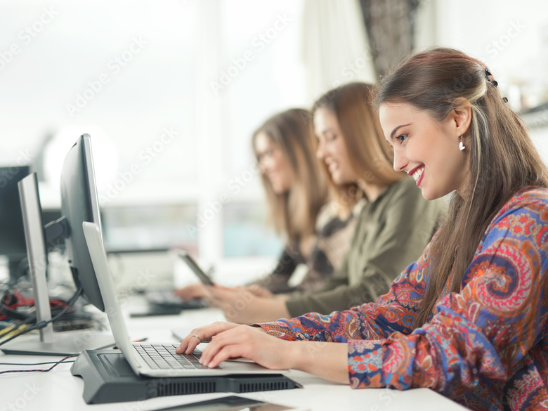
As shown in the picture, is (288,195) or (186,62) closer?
(288,195)

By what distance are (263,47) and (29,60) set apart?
1325mm

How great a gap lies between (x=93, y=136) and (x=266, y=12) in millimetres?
1287

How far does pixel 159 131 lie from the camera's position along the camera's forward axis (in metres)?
3.33

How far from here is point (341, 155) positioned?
70.6 inches

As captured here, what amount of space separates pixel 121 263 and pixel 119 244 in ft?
3.55

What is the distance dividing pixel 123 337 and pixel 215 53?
2.73m

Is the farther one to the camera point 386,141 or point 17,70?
point 17,70

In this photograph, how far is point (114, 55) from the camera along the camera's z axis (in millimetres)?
3268

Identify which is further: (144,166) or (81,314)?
(144,166)

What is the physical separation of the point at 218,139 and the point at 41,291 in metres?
2.18

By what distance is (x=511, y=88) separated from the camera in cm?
244

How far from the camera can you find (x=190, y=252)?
3456 millimetres

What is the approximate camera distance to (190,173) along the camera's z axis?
3407mm

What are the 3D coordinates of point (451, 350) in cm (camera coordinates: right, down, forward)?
(26, 21, 82)

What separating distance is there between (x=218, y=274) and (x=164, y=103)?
1045 millimetres

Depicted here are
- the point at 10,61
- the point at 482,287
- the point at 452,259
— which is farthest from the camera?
the point at 10,61

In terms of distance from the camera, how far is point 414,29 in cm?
341

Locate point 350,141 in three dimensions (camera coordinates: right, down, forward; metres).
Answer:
(0.24, -0.20, 1.77)

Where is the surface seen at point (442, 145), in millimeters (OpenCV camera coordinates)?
(313, -110, 1047)

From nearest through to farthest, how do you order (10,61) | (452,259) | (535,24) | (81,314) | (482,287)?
(482,287) → (452,259) → (81,314) → (535,24) → (10,61)

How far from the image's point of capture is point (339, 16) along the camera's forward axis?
130 inches

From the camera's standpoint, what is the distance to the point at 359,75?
3318 millimetres
